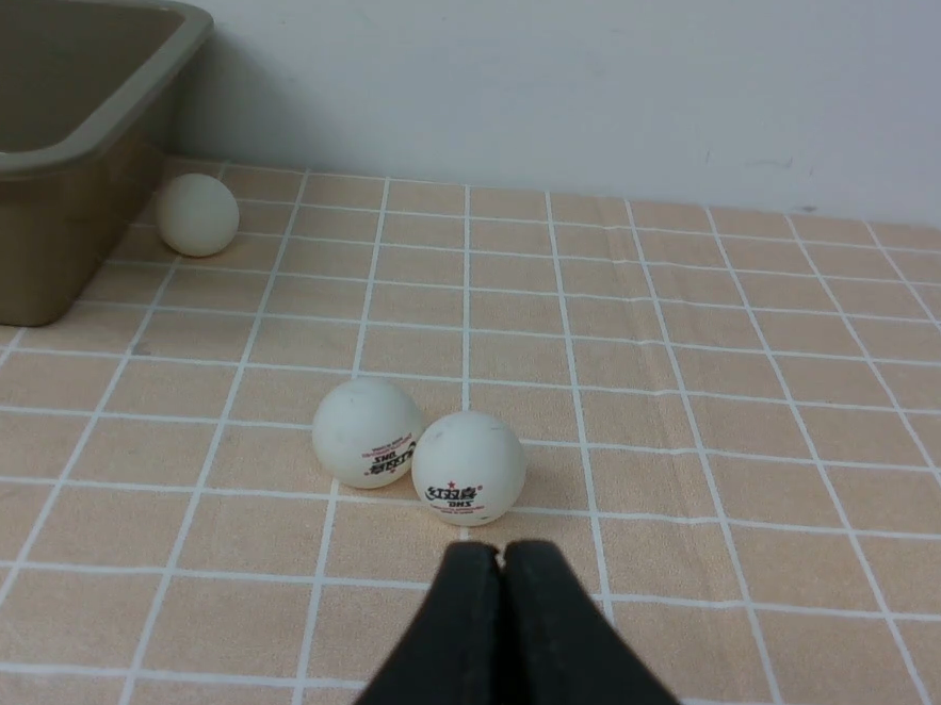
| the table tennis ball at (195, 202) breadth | 3.8 centimeters. |
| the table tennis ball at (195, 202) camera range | 46.3 centimeters. |
